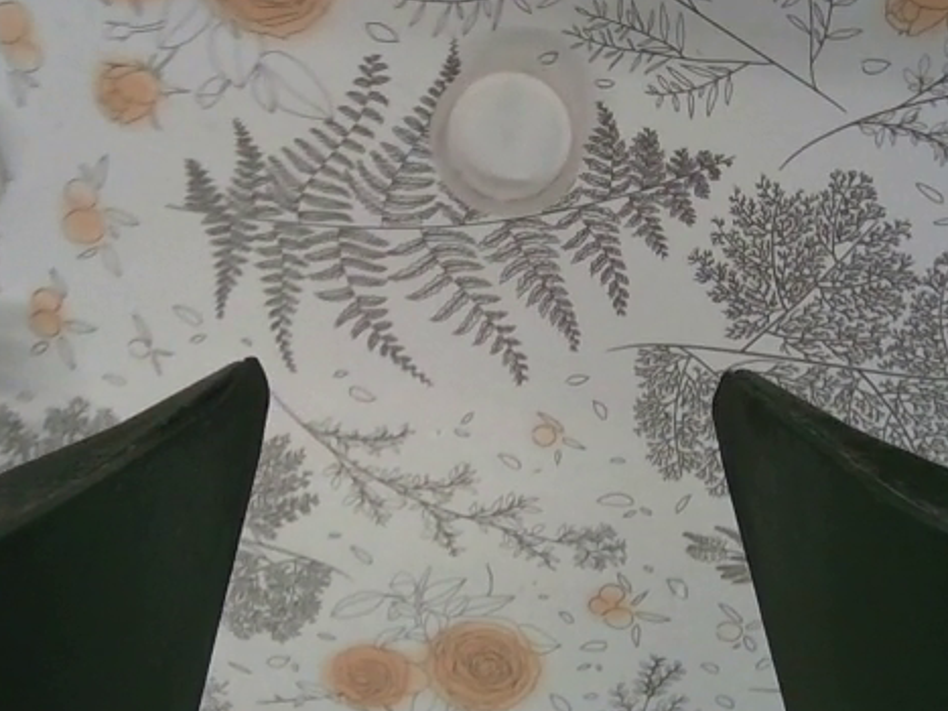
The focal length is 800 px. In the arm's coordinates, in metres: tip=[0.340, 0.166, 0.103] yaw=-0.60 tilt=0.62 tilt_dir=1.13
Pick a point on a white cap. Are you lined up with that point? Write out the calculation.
White cap: pixel (512, 131)
Where the gripper would land, going straight down: (525, 267)
Gap right in the picture: about -0.004 m
Gap up in the picture: about 0.040 m
Picture right, in the arm's axes = (cos(yaw), sin(yaw)) = (cos(-0.60), sin(-0.60)) = (0.825, -0.565)
Picture up, in the arm's axes = (-sin(yaw), cos(yaw)) = (0.565, 0.825)
Move = gap right * picture right + gap up * picture up = -0.004 * (0.825, -0.565) + 0.040 * (0.565, 0.825) = (0.019, 0.035) m
New position = tip + move = (0.340, 0.166) + (0.019, 0.035) = (0.359, 0.201) m
Distance to move = sqrt(0.019^2 + 0.035^2) = 0.040 m
Lined up (within 0.02 m)? 0.040 >= 0.02, so no
